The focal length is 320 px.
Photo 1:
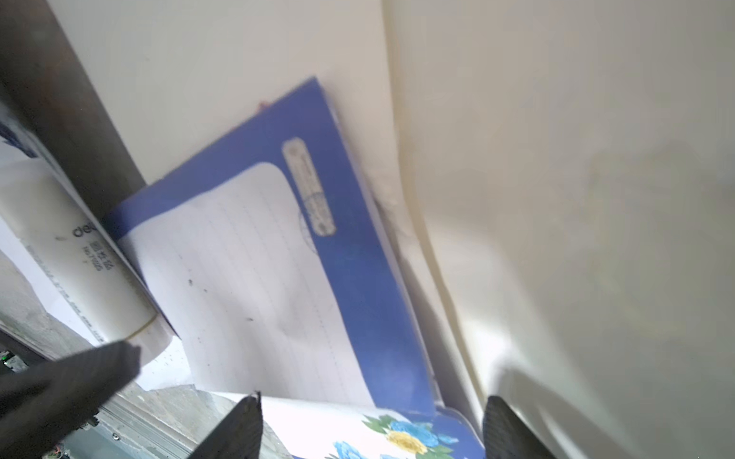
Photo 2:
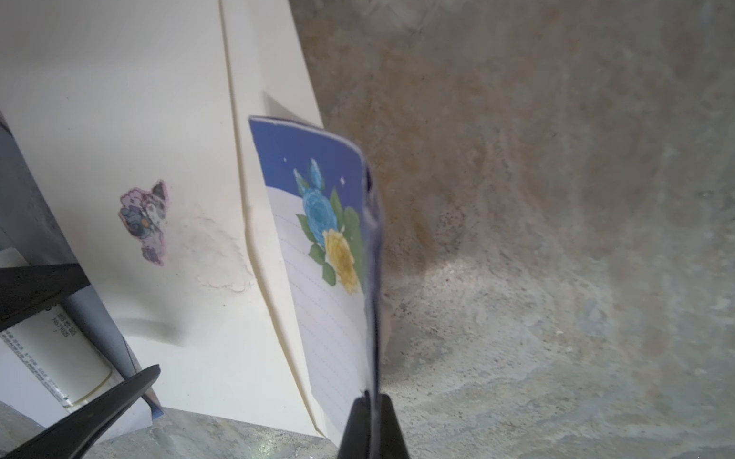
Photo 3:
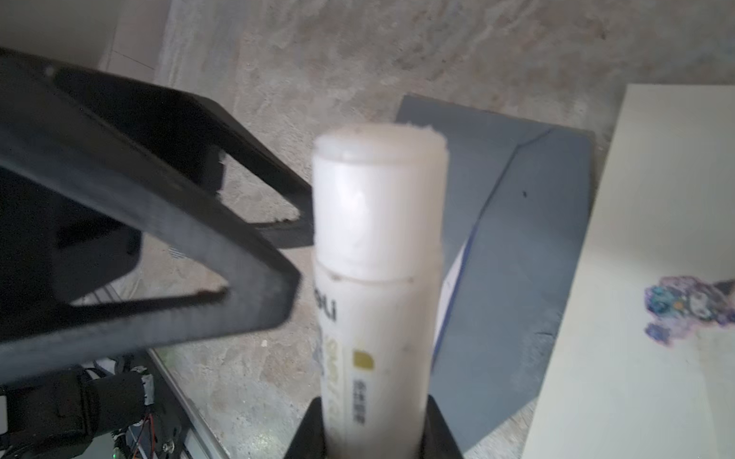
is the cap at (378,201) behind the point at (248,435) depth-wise no
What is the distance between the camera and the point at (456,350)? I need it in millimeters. Around 215 millimetres.
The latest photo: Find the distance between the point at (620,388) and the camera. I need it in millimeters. Around 166 millimetres.
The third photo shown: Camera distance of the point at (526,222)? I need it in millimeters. About 199 millimetres.
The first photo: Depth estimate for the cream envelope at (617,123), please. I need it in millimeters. The camera is 55 millimetres from the cream envelope at (617,123).
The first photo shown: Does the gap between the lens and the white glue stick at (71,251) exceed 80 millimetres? yes
